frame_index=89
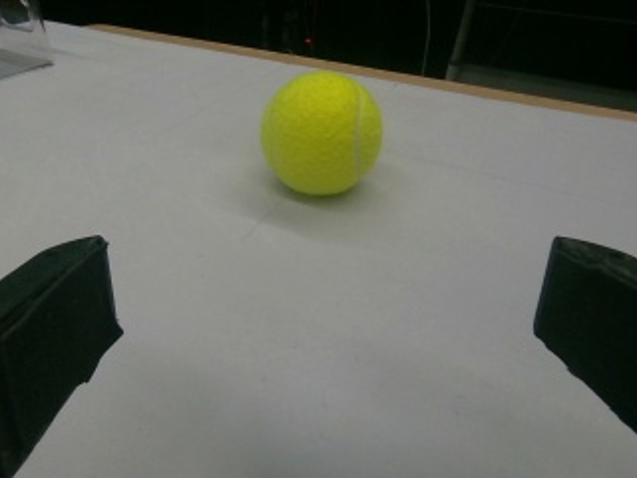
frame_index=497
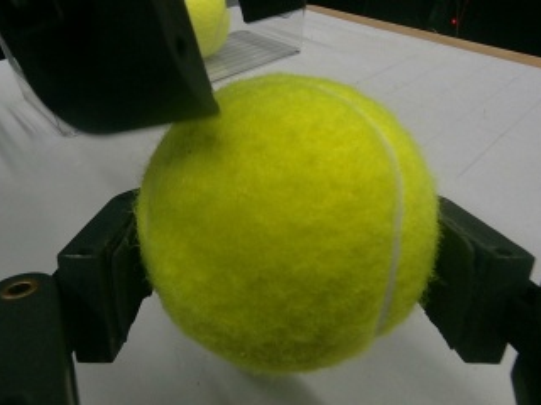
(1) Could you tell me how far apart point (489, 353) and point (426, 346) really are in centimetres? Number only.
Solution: 7.6
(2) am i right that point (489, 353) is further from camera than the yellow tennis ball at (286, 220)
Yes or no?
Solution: Yes.
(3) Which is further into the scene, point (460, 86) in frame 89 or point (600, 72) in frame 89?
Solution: point (600, 72) in frame 89
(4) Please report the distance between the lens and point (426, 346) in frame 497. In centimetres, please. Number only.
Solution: 14.2
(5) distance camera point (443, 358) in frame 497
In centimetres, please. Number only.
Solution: 13.9
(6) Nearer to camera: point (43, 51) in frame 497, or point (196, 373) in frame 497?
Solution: point (43, 51) in frame 497
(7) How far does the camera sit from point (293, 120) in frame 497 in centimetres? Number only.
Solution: 5.3
